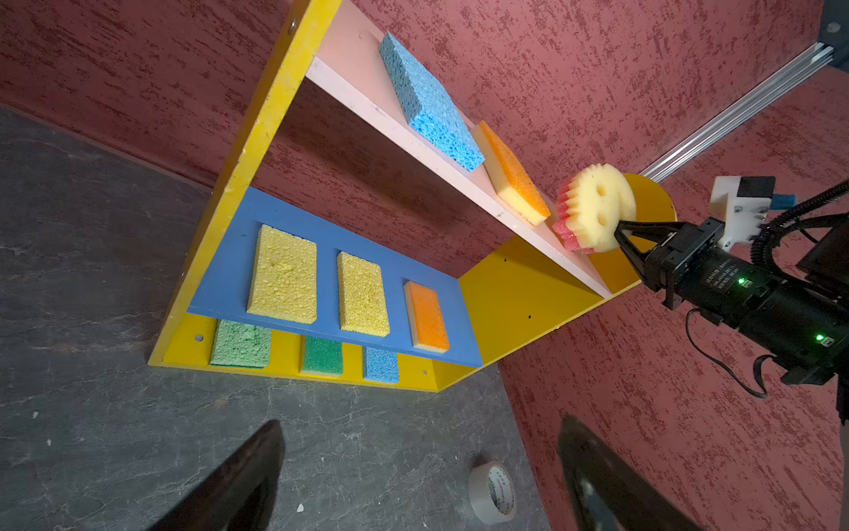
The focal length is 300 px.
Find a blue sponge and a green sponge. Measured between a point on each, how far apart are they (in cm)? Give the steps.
Blue sponge: at (431, 113), depth ≈ 21.6 cm
Green sponge: at (243, 341), depth ≈ 42.7 cm
Offset in the image plane ≈ 33.3 cm
Depth offset = 42.7 − 21.6 = 21.1 cm
Straight-line distance = √(offset in the image plane² + depth offset²) = √(33.3² + 21.1²) = 39.4 cm
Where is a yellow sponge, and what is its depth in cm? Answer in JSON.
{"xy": [284, 264], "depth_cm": 38.6}
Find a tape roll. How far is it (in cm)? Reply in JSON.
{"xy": [491, 483], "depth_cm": 59.9}
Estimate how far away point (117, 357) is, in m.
0.353
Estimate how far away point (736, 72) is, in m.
0.618
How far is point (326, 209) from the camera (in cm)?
67.0
